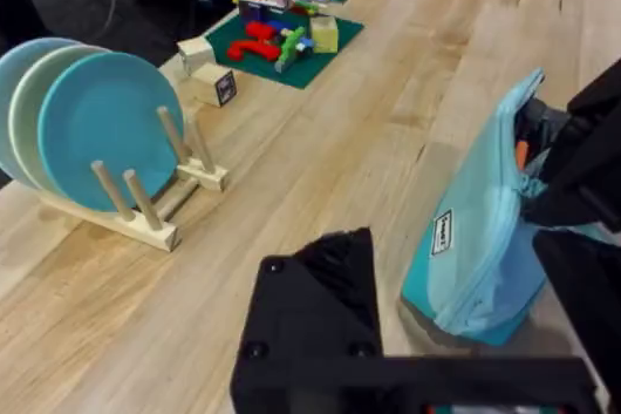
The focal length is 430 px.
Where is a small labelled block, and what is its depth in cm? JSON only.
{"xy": [213, 80], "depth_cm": 42.3}
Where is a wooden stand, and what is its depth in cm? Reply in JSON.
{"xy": [141, 224], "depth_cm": 31.9}
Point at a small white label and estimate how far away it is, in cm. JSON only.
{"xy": [443, 224], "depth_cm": 29.9}
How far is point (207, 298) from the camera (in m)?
0.30
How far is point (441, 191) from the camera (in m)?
0.38
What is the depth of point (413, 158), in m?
0.40
